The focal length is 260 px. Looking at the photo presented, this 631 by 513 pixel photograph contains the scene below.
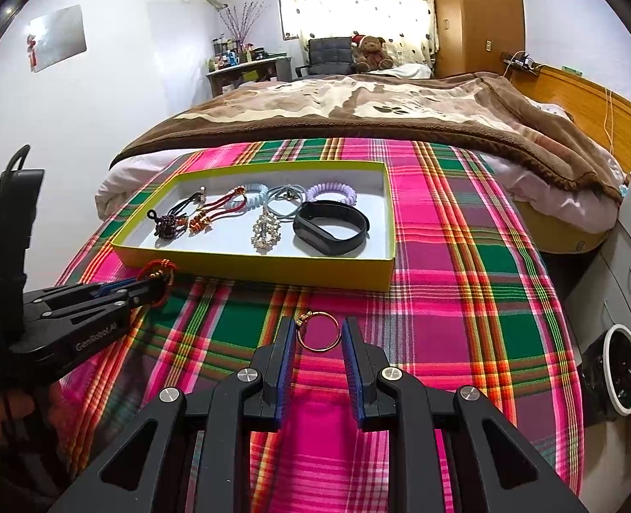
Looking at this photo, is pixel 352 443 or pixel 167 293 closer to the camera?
pixel 352 443

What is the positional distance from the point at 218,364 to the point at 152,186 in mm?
366

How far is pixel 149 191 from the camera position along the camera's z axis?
36.4cm

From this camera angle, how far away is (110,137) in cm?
109.7

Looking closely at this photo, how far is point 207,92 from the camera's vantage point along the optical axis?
1.972 m

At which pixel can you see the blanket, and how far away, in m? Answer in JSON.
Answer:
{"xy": [465, 315], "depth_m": 0.160}

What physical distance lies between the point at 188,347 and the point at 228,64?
8.986 ft

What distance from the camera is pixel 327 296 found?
187 millimetres

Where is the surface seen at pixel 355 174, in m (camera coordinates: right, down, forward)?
(0.044, -0.091, 0.276)

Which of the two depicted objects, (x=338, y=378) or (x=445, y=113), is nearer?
(x=338, y=378)

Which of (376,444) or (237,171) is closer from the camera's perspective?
(376,444)

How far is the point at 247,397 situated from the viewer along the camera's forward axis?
0.070m

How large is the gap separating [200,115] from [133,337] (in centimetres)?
89.9

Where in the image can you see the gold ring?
[319, 337]

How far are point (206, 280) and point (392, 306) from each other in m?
0.153

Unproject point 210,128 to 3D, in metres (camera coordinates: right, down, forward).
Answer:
(-0.285, -0.349, 0.604)

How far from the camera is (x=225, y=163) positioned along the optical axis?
39.2cm

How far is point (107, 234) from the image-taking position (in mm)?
288

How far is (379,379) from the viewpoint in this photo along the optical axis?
7.4cm
